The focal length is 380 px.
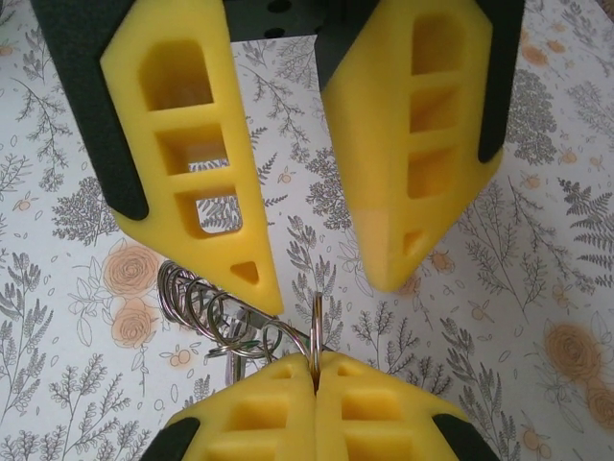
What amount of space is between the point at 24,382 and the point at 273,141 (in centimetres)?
25.2

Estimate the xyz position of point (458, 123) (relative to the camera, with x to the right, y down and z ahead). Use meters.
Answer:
(0.029, -0.021, 0.073)

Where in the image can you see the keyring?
(316,322)

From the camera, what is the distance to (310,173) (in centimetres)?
32.6

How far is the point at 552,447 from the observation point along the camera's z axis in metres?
0.256

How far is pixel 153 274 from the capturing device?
0.898 feet

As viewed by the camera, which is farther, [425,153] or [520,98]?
[520,98]

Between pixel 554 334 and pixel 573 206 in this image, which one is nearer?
pixel 554 334

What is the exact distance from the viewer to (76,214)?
286 millimetres

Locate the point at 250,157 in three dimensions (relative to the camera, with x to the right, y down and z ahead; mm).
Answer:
(-10, -13, 66)

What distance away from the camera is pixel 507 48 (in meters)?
0.069

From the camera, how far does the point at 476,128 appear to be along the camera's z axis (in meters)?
0.074

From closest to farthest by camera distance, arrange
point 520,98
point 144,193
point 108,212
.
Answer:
point 144,193 → point 108,212 → point 520,98

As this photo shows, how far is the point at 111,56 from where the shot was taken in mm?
56

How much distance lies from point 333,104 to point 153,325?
218mm

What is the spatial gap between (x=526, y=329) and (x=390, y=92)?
0.289 m

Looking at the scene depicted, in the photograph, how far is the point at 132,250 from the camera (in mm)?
279
